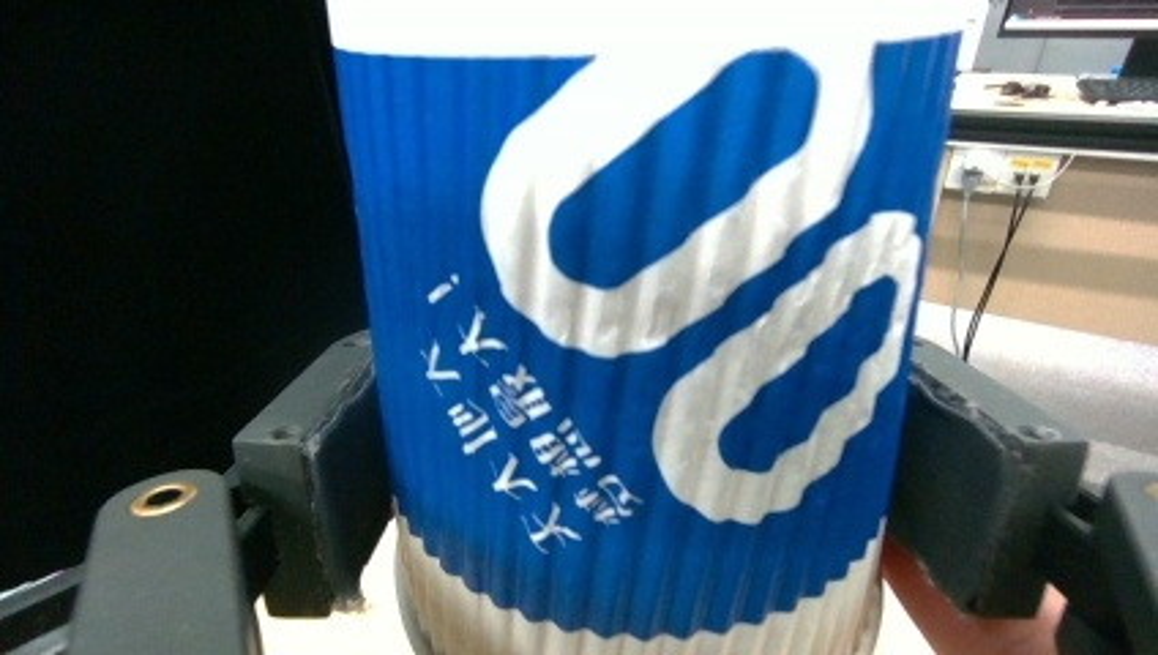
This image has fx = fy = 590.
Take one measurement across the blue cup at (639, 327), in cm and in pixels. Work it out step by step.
True size ≈ 5.8 cm
Endpoints: (372, 327), (913, 327)
Size in the image = 913 − 372 = 541 px
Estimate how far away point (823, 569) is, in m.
0.066
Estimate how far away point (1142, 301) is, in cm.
110.7
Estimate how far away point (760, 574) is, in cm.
6.3
